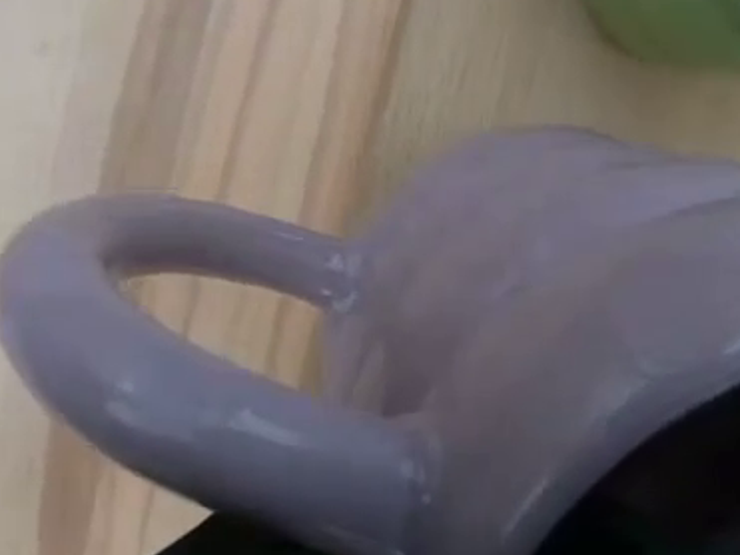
Operator: If only the right half of the picture were blacked out, would the lilac mug at (645, 328) be mostly blacked out too?
Robot: yes
Operator: From the viewpoint of someone standing in front of the camera but facing toward the lens, on which side, left or right, does the handle at (286, 458) sit relative to the lilac mug at (645, 328)?
Robot: right
Operator: To crop the lilac mug at (645, 328) out of the photo while keeping the handle at (286, 458), which edge should you trim from: bottom or top?
Robot: top
